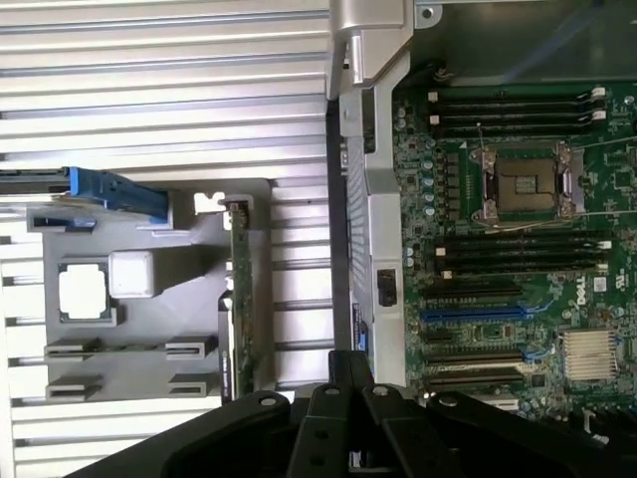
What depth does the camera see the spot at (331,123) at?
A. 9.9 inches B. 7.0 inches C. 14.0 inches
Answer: C. 14.0 inches
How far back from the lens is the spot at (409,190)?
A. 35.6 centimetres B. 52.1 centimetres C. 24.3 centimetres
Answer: A. 35.6 centimetres
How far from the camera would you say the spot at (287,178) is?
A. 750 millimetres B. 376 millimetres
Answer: B. 376 millimetres
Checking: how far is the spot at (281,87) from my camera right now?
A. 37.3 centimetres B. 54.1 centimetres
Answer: A. 37.3 centimetres
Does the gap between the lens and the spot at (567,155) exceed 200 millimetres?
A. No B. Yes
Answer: B. Yes
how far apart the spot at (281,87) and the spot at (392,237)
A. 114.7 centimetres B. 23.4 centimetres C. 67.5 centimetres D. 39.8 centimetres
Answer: B. 23.4 centimetres
